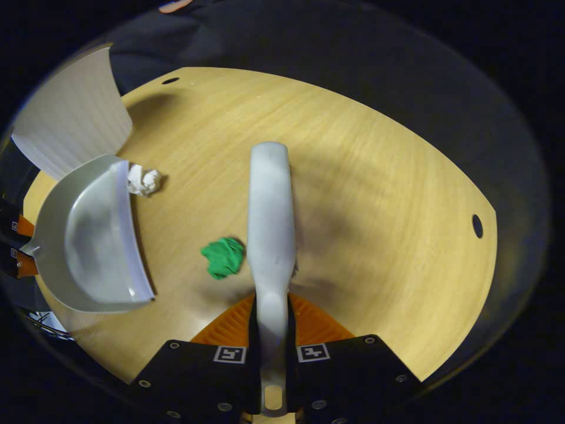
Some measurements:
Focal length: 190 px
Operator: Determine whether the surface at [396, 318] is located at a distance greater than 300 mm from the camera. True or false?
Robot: False
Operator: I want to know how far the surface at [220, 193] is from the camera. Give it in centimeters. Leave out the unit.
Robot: 17.2
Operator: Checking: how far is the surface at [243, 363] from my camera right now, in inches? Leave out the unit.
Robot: 2.1
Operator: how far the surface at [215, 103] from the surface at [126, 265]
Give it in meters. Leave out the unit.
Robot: 0.282
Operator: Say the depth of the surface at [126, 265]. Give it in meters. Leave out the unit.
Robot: 0.138
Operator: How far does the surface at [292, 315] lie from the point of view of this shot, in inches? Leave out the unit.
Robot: 4.1
